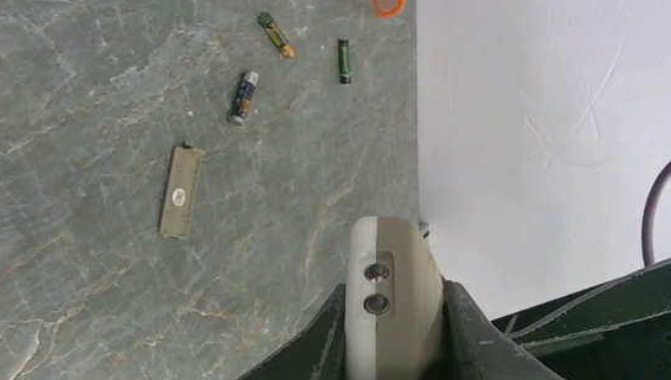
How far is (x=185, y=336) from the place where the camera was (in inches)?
14.48

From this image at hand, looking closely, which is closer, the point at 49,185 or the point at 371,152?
the point at 49,185

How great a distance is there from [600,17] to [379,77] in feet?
1.017

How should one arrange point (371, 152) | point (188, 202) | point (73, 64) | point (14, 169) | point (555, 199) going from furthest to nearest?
point (555, 199)
point (371, 152)
point (188, 202)
point (73, 64)
point (14, 169)

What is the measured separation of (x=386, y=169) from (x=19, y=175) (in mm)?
464

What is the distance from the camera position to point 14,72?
0.263m

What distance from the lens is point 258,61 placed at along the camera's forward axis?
426 millimetres

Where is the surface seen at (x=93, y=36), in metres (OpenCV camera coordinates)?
(-0.123, -0.078, 0.298)

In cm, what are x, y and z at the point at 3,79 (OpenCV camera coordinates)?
(-14.5, -4.8, 25.9)

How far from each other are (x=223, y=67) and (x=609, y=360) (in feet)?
1.004

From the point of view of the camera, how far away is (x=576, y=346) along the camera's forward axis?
0.653ft

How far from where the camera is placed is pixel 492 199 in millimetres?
793

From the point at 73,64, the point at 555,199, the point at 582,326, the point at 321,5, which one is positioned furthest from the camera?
the point at 555,199

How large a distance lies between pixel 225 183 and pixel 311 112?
137 mm

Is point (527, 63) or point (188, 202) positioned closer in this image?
point (188, 202)

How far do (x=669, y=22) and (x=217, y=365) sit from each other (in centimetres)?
65.9

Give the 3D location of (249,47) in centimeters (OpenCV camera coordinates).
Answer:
(-6.1, -10.5, 41.4)

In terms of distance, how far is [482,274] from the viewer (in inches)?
32.67

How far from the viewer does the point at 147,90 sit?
331 millimetres

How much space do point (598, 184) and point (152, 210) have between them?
2.026ft

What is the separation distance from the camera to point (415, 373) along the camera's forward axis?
0.103 meters

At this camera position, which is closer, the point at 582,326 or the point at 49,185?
the point at 582,326

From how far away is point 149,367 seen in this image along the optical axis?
0.341m
